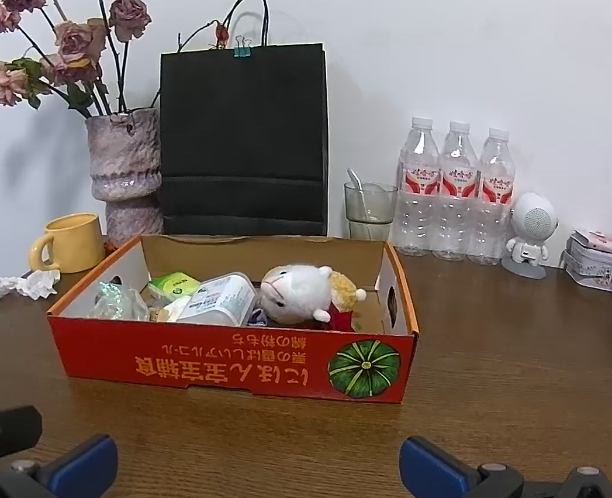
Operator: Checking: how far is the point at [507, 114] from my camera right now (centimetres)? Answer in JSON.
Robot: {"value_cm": 66.0}
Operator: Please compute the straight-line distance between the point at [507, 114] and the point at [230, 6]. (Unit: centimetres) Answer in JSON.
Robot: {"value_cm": 49.3}
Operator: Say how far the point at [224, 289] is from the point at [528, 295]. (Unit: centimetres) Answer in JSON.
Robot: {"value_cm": 45.2}
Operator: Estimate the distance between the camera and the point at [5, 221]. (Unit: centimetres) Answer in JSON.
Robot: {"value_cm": 87.2}
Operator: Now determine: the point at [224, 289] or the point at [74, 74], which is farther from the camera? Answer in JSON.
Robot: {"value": "point at [74, 74]"}
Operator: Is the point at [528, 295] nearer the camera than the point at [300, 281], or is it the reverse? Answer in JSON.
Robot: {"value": "point at [300, 281]"}
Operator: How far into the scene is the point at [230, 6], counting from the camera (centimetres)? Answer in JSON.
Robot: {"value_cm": 66.3}
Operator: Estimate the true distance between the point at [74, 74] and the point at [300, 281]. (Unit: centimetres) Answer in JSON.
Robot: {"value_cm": 46.6}
